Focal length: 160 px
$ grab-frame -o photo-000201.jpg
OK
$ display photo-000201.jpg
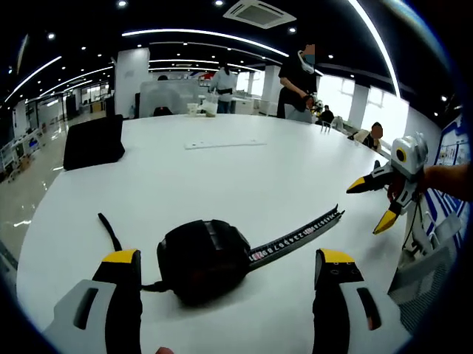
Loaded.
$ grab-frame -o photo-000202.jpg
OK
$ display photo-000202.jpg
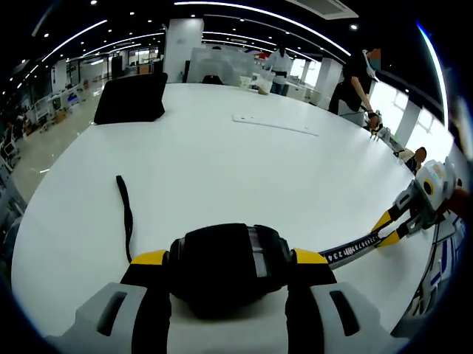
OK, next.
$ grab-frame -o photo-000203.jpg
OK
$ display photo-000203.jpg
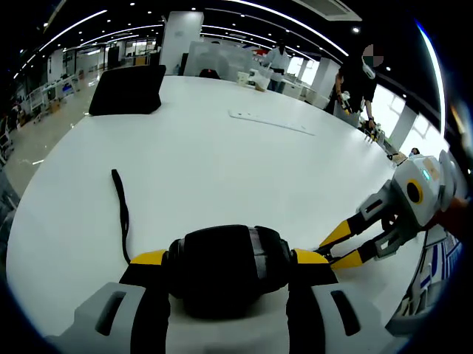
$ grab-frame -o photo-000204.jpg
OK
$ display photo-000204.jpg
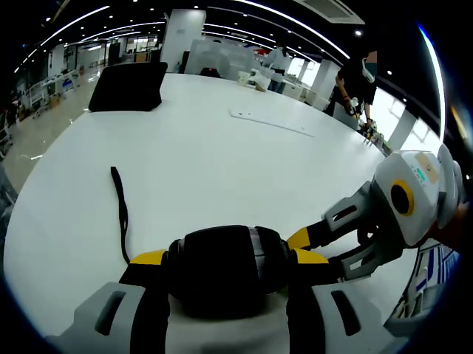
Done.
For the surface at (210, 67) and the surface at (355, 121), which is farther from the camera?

surface at (355, 121)

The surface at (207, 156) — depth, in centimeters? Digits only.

25.8

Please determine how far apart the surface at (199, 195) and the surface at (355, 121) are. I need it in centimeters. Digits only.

166.9

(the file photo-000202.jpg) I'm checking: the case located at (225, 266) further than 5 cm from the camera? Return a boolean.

True

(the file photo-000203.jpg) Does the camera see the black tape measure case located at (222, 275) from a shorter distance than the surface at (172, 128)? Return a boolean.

True

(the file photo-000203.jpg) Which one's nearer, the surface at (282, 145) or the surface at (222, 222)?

surface at (222, 222)

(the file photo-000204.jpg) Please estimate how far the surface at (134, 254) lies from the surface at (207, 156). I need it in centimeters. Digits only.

18.7

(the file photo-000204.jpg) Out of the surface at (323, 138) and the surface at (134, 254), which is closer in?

surface at (134, 254)

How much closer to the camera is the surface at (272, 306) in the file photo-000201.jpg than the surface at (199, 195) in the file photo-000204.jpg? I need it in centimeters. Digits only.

6.8

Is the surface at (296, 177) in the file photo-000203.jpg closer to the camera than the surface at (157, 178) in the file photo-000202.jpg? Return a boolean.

False

